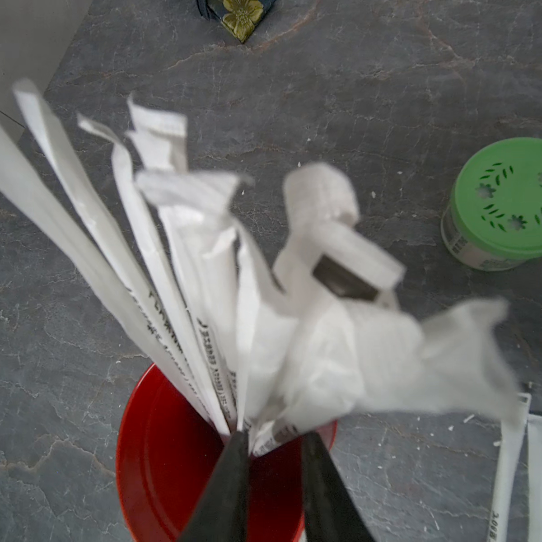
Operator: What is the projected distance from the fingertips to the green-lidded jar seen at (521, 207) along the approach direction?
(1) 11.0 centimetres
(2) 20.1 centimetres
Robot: (1)
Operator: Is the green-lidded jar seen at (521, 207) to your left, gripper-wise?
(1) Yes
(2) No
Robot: (2)
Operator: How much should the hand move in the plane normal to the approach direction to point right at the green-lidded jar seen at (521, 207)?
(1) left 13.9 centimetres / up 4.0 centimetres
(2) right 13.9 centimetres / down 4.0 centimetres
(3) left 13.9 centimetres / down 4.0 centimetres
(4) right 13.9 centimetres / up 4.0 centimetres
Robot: (4)
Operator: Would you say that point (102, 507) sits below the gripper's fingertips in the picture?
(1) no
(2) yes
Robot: (2)
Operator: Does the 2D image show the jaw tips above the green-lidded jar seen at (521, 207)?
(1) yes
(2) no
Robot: (2)
